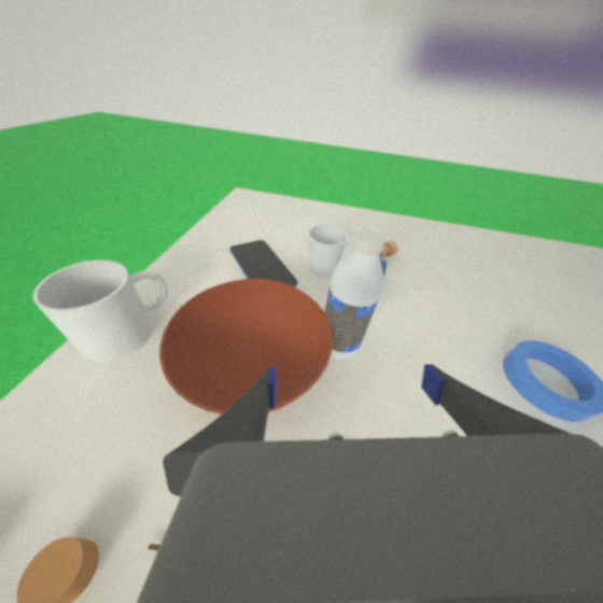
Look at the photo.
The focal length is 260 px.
Operator: What's the range from the camera to the cup @ x=325, y=253?
Robot: roughly 43.5 centimeters
Operator: Ranking the bowl @ x=244, y=342 and the cylinder @ x=59, y=572 by distance from the camera, which comes out farther?
Robot: the bowl
Operator: what's the real distance the spot at x=303, y=286 to the cup @ x=325, y=253
Robot: roughly 7.1 centimeters
Operator: Check whether the distance from the camera to the mug @ x=104, y=319 is below 54 centimeters. Write 1 for yes and 0 for no.
Robot: 1
